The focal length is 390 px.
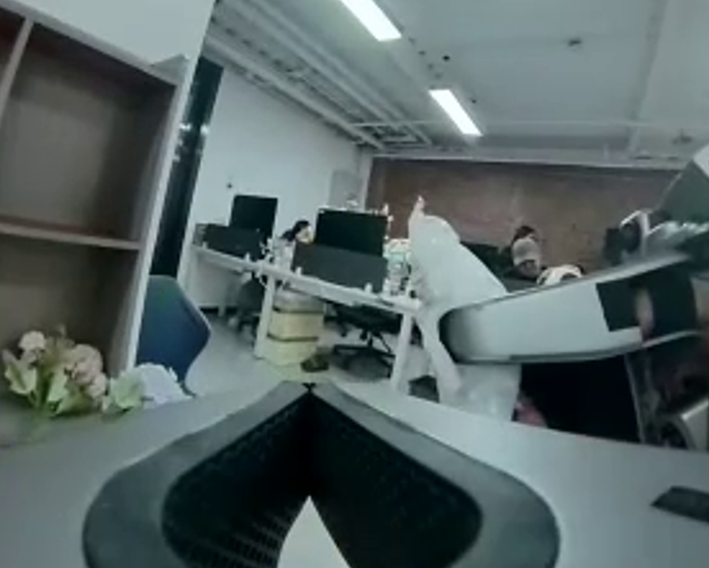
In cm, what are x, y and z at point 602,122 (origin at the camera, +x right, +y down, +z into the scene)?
(276.2, -160.8, 360.5)

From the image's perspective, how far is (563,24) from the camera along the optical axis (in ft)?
7.426

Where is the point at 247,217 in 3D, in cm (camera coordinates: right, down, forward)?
(-99.2, -60.3, 343.6)

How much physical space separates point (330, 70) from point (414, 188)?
2.458m

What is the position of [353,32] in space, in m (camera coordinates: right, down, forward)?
(0.034, -2.123, 2.794)

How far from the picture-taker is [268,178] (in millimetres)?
4336

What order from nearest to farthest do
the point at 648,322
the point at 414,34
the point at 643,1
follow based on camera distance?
the point at 648,322 < the point at 643,1 < the point at 414,34

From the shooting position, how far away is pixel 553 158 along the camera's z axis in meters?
4.554

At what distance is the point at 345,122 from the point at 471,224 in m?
2.201

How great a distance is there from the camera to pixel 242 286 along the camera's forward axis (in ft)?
12.794

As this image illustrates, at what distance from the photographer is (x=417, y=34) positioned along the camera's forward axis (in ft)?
9.079

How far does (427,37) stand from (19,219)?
3289 millimetres

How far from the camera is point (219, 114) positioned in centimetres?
358.5

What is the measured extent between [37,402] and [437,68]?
3848 mm

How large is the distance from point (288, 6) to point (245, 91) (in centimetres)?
147.8

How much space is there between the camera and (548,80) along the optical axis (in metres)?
3.143

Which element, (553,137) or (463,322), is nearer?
(463,322)

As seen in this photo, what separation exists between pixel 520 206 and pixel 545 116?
4.056ft

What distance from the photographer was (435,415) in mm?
92

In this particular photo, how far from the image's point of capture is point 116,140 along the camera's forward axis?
58.4 centimetres

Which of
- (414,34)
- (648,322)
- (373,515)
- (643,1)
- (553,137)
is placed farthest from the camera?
(553,137)

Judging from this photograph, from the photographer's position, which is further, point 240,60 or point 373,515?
point 240,60

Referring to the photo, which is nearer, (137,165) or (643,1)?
(137,165)
